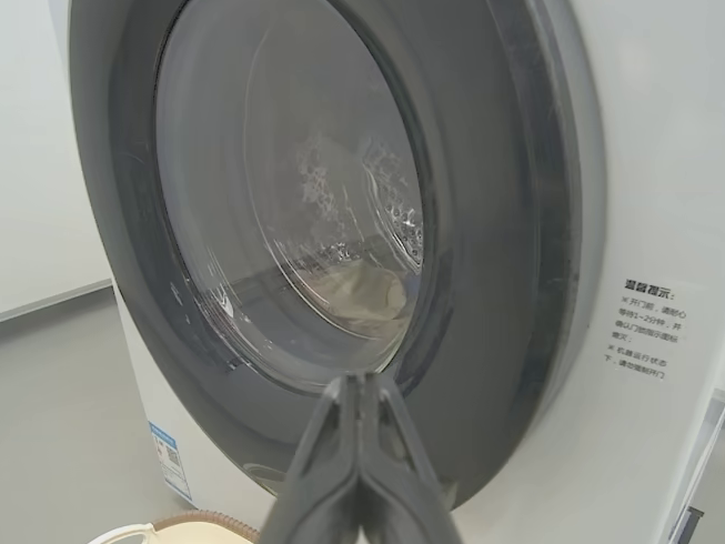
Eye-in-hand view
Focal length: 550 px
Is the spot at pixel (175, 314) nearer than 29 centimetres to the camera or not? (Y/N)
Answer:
N
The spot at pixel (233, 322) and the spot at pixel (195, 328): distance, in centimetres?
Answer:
4.4
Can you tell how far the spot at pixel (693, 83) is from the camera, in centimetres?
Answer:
23.1
